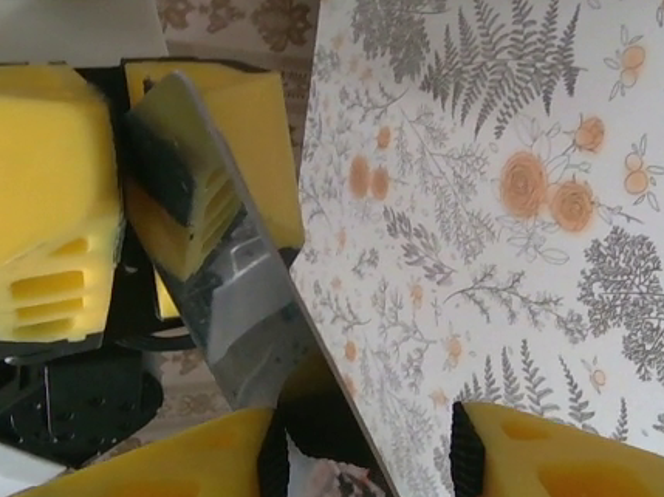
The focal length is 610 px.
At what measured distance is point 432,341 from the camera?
1.477 ft

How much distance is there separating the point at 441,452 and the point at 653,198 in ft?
0.820

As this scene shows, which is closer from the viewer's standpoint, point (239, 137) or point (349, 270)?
point (239, 137)

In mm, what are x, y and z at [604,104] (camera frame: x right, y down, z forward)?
(140, -74, 299)

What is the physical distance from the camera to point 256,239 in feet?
0.280

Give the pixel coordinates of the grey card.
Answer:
(228, 279)

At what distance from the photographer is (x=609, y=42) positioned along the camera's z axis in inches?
11.57

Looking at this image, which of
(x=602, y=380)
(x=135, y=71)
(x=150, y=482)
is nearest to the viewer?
(x=150, y=482)

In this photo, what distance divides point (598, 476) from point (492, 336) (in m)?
0.326

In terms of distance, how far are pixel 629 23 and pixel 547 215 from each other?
0.111 meters

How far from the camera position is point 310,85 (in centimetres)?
65.5

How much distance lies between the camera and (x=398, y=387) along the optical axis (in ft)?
1.632

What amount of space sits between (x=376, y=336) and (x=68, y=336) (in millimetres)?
416

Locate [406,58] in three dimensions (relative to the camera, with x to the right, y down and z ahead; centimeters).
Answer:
(6.0, -15.2, 47.2)

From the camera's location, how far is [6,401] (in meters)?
0.251

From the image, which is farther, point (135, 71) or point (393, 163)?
point (393, 163)

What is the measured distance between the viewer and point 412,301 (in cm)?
47.4

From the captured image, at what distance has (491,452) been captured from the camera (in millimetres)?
73
